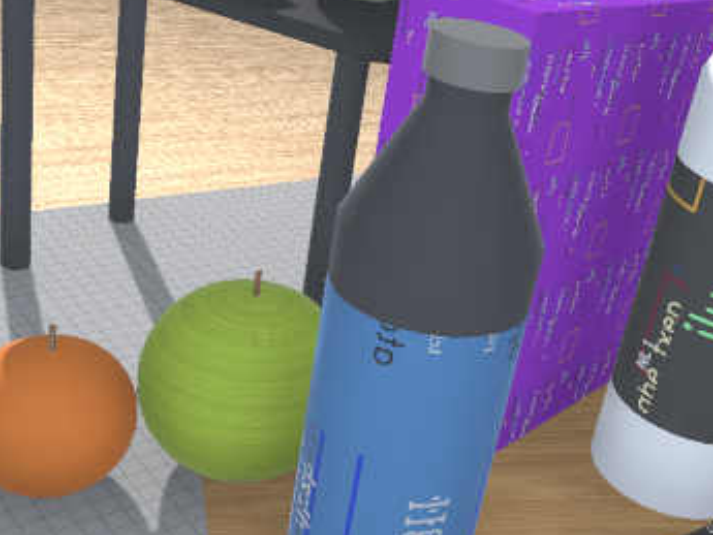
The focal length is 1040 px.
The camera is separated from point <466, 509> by 35 cm.
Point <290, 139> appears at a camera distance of 290 cm.
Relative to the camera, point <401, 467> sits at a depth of 33 cm.
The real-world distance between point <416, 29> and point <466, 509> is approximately 17 cm.
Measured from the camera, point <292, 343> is 40 cm away.
